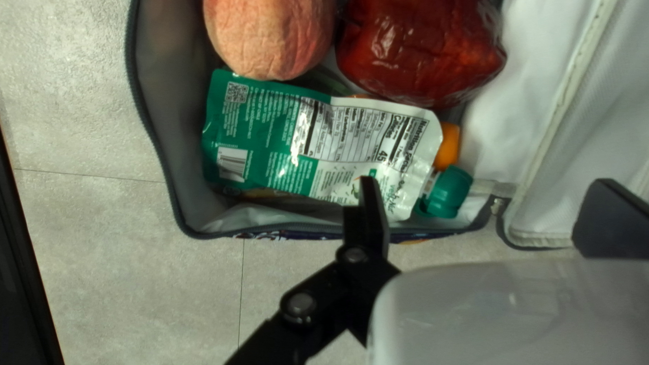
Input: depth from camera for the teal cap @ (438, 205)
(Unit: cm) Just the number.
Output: 20.6
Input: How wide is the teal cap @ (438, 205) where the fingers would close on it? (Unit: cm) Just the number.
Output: 1.8
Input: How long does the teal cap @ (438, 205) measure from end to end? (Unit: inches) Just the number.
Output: 1.2
